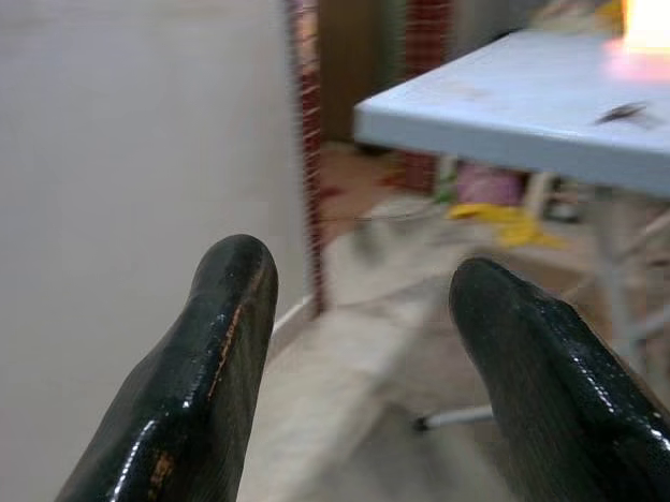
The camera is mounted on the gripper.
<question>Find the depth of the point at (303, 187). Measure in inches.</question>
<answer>~42.5in</answer>
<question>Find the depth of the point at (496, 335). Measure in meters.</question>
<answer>~0.084m</answer>
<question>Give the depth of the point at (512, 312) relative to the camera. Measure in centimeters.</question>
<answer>~7.8cm</answer>
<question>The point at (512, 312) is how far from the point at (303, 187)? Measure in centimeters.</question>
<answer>~102.2cm</answer>
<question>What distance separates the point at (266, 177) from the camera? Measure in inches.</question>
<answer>~38.5in</answer>
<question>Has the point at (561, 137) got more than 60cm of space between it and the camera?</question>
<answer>no</answer>
